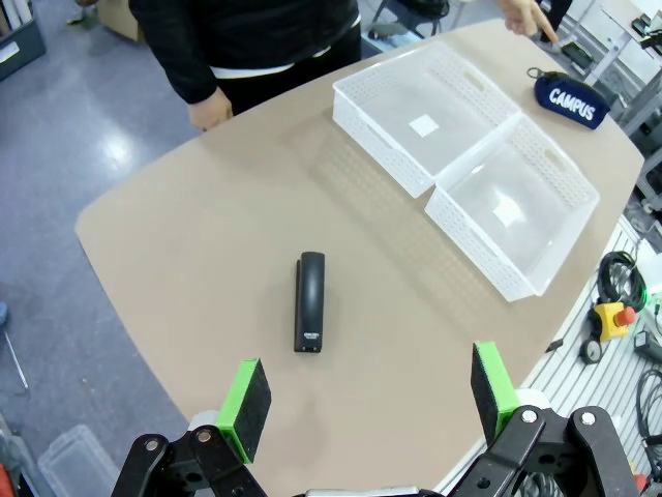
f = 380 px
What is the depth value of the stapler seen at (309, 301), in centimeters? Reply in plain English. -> From where the picture was taken, the stapler seen at (309, 301) is about 42.2 centimeters away.
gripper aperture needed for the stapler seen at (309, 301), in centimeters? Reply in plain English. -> Measured across, the stapler seen at (309, 301) comes to 3.4 centimeters.
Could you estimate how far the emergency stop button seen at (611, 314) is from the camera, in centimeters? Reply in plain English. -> The emergency stop button seen at (611, 314) sits 64.7 centimeters from the camera.
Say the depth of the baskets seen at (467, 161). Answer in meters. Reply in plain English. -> Along the camera's viewing axis, the baskets seen at (467, 161) is 0.537 meters out.
